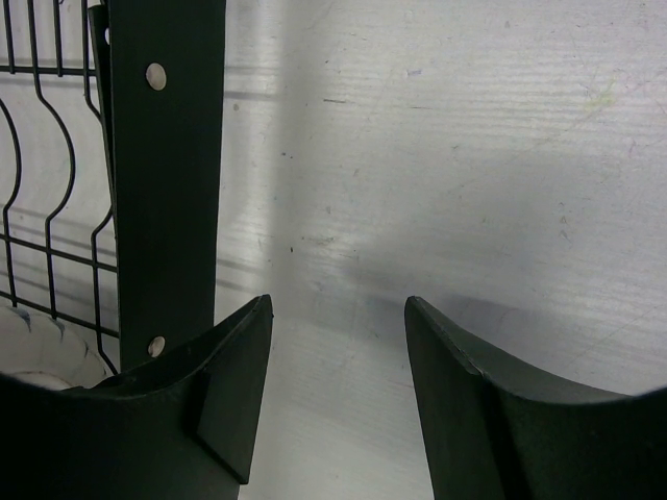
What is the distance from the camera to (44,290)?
263 mm

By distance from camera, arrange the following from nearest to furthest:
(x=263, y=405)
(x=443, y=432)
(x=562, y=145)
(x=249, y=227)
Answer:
(x=443, y=432), (x=562, y=145), (x=249, y=227), (x=263, y=405)

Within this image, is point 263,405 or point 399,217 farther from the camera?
point 263,405

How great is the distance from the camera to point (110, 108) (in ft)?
0.373

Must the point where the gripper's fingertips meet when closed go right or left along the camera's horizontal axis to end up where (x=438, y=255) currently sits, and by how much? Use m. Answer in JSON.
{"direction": "right", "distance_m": 0.038}

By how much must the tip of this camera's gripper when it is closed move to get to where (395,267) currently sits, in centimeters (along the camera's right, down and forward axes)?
(2.3, -1.4, 1.5)

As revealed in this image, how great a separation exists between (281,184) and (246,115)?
0.034m

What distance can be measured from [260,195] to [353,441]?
0.121 m

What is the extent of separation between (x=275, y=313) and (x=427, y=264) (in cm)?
7.7

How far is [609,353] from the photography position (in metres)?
0.140

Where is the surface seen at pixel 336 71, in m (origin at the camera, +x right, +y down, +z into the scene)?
(-0.002, -0.071, 0.157)

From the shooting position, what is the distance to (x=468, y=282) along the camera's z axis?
154 millimetres

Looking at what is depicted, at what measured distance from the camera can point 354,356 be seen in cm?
18.1

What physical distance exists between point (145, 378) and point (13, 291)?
0.908ft

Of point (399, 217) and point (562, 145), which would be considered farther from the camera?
point (399, 217)

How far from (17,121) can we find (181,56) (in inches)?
7.28

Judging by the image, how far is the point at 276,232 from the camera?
0.183 metres

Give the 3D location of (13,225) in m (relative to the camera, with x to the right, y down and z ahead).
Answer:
(-0.213, -0.020, 0.262)

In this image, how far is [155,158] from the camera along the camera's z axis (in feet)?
0.412

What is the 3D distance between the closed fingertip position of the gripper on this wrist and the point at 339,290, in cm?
2.8

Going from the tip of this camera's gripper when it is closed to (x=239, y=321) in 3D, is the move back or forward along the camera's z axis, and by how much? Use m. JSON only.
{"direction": "back", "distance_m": 0.036}

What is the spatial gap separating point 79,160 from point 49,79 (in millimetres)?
46

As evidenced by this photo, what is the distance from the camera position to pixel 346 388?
186 mm

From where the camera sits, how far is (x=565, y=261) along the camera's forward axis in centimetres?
14.0

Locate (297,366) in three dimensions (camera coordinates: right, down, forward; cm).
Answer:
(-2.1, 5.2, 19.4)

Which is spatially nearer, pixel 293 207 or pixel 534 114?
pixel 534 114

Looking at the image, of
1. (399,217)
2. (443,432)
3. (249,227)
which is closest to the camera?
(443,432)
